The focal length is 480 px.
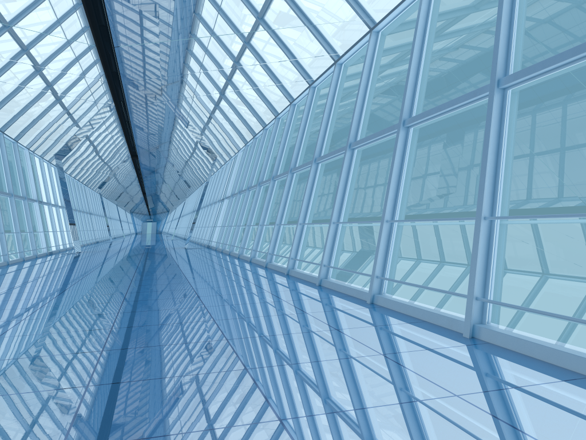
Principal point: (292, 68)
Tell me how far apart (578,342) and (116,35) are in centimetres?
4965

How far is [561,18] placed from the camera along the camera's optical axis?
170 feet

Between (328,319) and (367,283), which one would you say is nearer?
(328,319)

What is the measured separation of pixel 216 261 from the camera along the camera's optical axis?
13669 millimetres

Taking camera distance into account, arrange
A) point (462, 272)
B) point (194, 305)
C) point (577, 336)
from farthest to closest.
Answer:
point (577, 336) > point (462, 272) > point (194, 305)

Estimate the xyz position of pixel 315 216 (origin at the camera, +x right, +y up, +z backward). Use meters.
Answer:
(1.19, -7.77, -25.55)

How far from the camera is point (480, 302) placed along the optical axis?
163 inches

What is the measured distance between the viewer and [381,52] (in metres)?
41.3

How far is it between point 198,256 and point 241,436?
15.1 m

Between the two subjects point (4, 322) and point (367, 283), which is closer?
point (4, 322)

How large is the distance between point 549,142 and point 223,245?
39204 millimetres

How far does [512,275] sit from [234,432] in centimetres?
4500

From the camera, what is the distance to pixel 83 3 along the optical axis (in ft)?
19.6

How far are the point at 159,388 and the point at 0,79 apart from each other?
9.17 metres

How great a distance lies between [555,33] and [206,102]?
49.2m

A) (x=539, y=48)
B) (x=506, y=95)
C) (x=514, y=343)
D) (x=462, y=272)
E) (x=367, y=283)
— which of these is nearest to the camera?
(x=514, y=343)

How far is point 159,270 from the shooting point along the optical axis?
11246 mm

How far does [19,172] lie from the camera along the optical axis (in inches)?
765

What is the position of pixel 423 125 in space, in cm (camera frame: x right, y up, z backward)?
(1068, -466, -3973)

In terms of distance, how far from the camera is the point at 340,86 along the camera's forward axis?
3574cm

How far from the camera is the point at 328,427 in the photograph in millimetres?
2327

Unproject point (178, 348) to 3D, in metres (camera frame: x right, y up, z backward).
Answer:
(-0.93, -2.27, -3.93)

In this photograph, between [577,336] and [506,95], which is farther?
[577,336]
